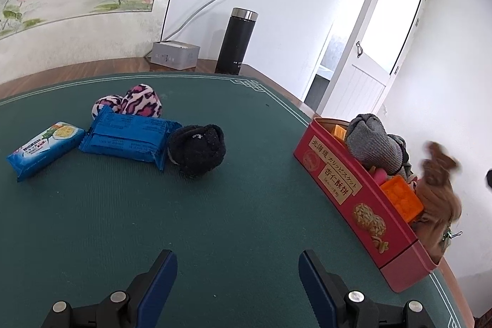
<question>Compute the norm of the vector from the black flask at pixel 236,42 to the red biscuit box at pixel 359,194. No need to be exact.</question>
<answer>around 496 millimetres</answer>
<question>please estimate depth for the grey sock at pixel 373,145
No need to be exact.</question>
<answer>around 203 millimetres</answer>
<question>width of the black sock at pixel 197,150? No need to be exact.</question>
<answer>around 55 millimetres</answer>
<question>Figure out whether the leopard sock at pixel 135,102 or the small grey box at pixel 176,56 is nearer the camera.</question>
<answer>the leopard sock</answer>
